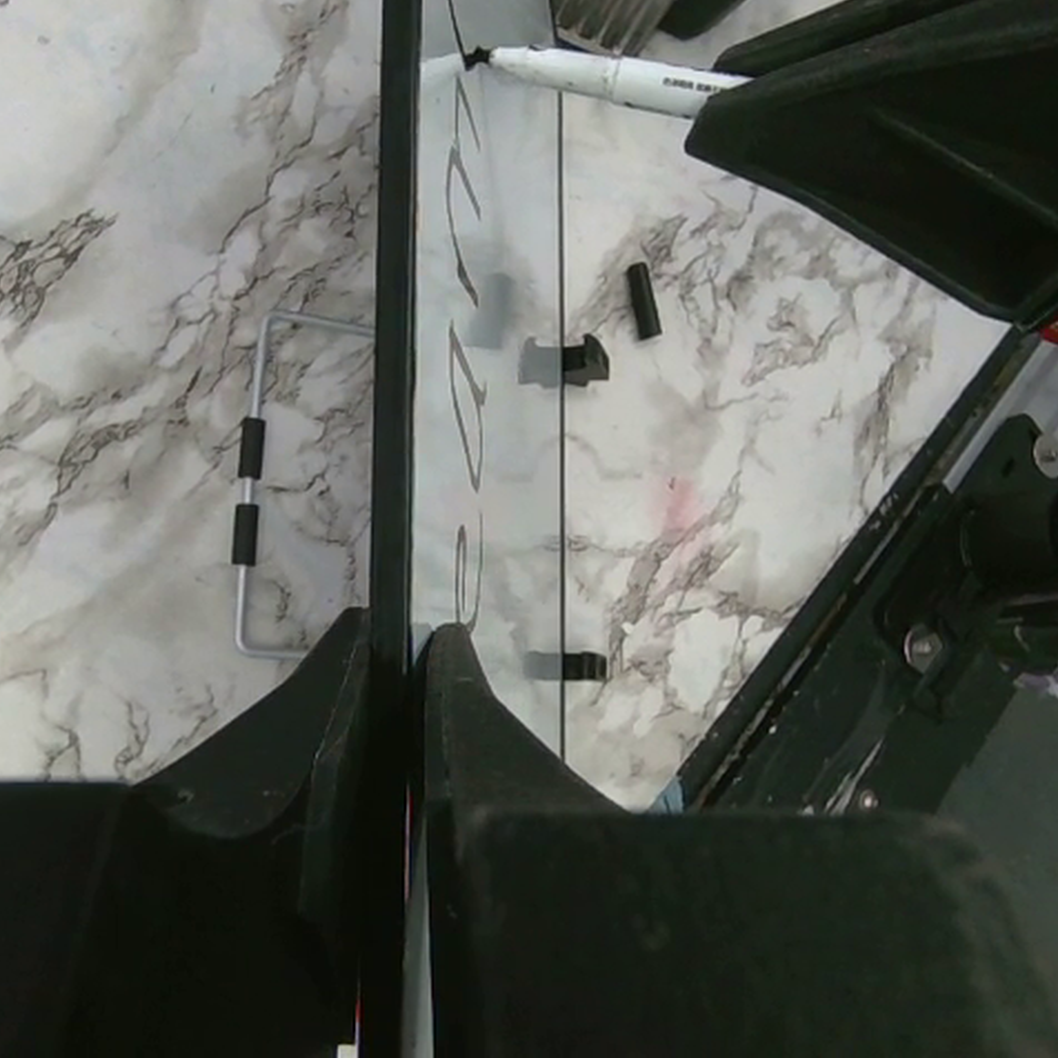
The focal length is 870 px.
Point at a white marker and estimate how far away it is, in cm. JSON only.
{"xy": [627, 81], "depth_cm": 19.0}
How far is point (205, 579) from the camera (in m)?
0.370
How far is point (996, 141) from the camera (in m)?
0.165
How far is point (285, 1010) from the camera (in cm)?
7.3
